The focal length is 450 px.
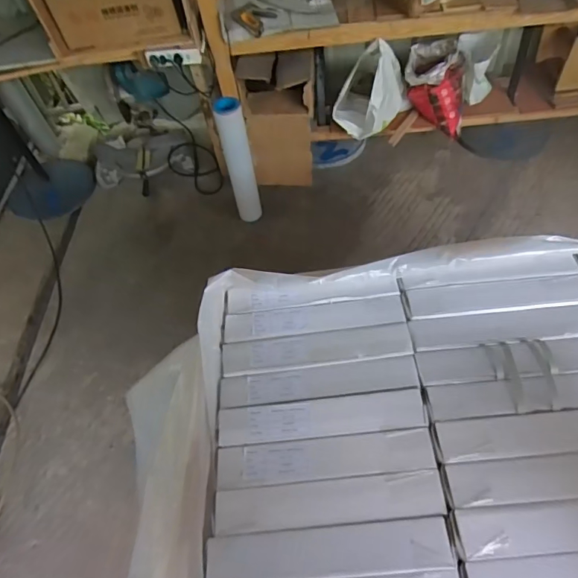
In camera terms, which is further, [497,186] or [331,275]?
[497,186]

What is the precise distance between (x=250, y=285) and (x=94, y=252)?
4.423ft

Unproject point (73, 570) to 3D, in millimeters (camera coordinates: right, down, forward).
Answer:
(-634, 830, 1317)

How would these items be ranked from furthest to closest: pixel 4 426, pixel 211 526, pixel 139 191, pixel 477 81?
pixel 139 191 > pixel 477 81 > pixel 4 426 > pixel 211 526

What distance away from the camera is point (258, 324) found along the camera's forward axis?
0.789 meters

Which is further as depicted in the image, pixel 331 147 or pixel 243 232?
pixel 331 147

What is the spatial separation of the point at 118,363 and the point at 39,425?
318 millimetres

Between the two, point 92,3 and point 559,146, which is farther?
point 559,146

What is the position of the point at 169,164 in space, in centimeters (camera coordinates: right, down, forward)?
(-59.9, -62.5, 229.8)

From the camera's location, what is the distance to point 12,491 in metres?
1.423

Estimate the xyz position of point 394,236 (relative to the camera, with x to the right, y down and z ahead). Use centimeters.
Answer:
(44.9, -22.3, 190.2)

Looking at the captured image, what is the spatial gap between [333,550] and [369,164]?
1.847 m

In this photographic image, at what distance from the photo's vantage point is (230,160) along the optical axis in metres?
1.846

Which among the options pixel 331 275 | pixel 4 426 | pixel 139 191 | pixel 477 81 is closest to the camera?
pixel 331 275

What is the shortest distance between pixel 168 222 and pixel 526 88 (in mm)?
1840

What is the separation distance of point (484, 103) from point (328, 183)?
2.776 feet

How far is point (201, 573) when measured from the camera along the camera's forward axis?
56.5 cm

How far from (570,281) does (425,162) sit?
1556mm

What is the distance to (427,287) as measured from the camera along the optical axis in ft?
2.615

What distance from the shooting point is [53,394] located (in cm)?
164.2

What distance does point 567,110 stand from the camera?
209.8cm

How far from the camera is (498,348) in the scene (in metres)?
0.705

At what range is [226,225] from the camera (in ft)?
6.750
